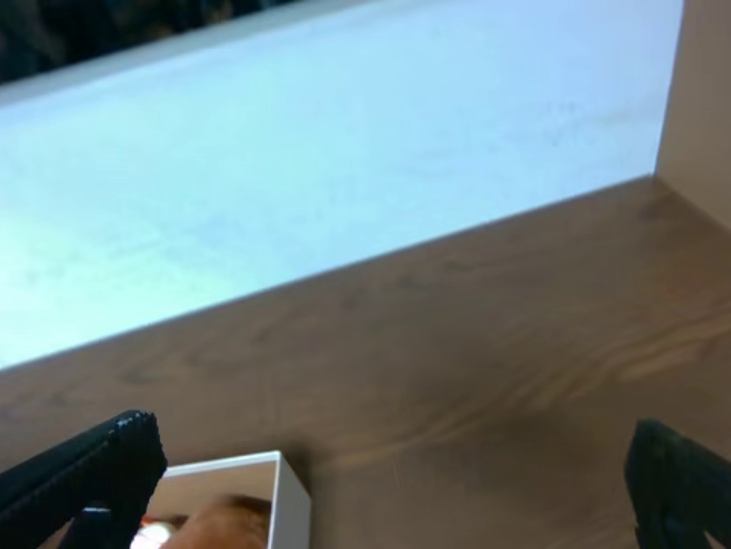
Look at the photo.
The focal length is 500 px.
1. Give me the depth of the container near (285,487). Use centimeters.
Estimated at 45.7 centimeters.
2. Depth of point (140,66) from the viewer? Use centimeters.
It's 57.7 centimeters away.
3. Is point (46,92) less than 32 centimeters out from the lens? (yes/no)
no
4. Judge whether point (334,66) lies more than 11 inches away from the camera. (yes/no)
yes
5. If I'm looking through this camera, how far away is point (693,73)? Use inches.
Point (693,73) sits about 26.1 inches away.
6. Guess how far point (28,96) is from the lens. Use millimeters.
Estimated at 577 millimeters.
